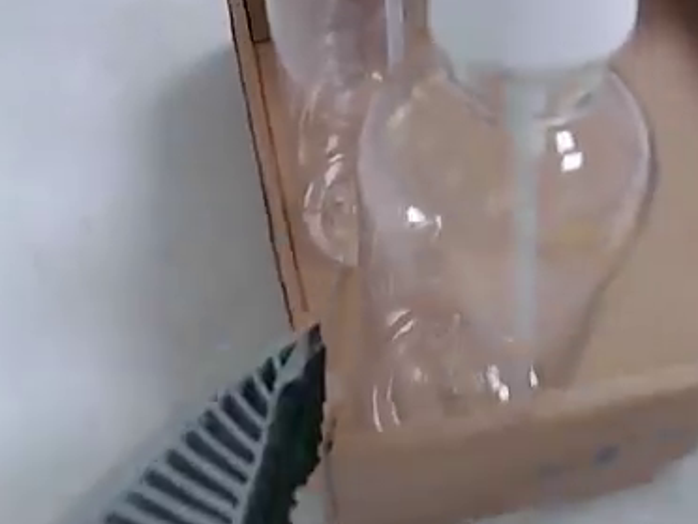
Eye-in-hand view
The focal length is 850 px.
Question: The spot at (x=683, y=14): less than 20 cm from camera?
[A] No [B] Yes
Answer: A

Question: Say how much deeper the spot at (x=293, y=154) sits than the spot at (x=515, y=493).
[A] 0.8 cm [B] 6.4 cm [C] 1.6 cm [D] 3.2 cm
Answer: B

Question: Which is closer to where the photo was taken from, the spot at (x=203, y=250) or the spot at (x=640, y=414)?
[A] the spot at (x=203, y=250) [B] the spot at (x=640, y=414)
Answer: B

Question: the camera and the spot at (x=83, y=277) less than 12 cm apart?
[A] No [B] Yes
Answer: A

Question: How far back from the lens is the spot at (x=96, y=224)?
[A] 23.0 cm [B] 40.7 cm [C] 13.0 cm
Answer: A

